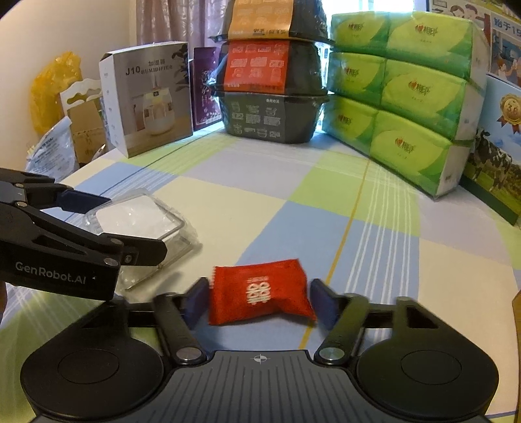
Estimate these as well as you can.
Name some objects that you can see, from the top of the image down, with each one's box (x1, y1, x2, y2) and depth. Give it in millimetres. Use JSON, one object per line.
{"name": "green tissue pack", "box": [331, 11, 390, 56], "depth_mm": 260}
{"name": "black plastic food container", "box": [206, 40, 328, 96], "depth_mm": 316}
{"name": "purple box", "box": [189, 47, 222, 131], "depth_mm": 441}
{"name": "green tissue pack", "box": [327, 52, 386, 107], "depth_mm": 313}
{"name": "green tissue pack", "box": [381, 60, 484, 141], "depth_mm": 197}
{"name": "black plastic food container", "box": [215, 92, 329, 144], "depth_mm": 355}
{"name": "green tissue pack", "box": [322, 95, 378, 155], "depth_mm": 361}
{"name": "brown cardboard box", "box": [68, 98, 106, 165], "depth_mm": 808}
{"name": "green tissue pack", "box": [370, 111, 470, 198], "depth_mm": 251}
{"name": "red packet", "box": [209, 260, 315, 325], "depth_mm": 146}

